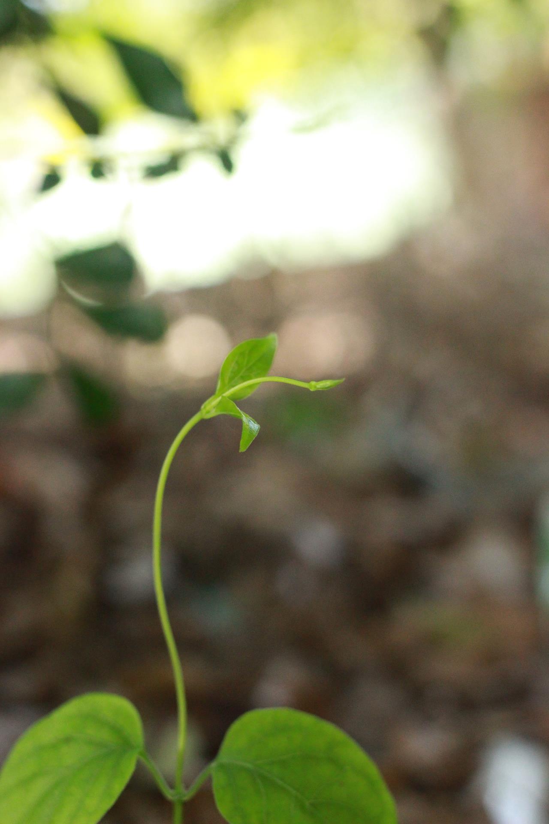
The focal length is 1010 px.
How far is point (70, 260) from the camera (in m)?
0.35
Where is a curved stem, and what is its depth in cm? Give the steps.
Position in the image: (165, 616)
Edges: (179, 432), (179, 821)
Span in pixels = 821 - 432 = 389 px
Real span ~ 8.0 cm
Distance from the camera = focal length * real span / span in pixels = 1010 * 8.0 / 389 = 20.8 cm
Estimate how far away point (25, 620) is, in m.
0.43
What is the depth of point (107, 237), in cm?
35.9
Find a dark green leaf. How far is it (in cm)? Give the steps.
Position in the image: (153, 80)
Edges: (110, 36), (190, 119)
Span in pixels = sqrt((190 - 110)**2 + (119 - 36)**2) = 115 px
Real span ~ 3.7 cm
Distance from the camera = focal length * real span / span in pixels = 1010 * 3.7 / 115 = 32.5 cm
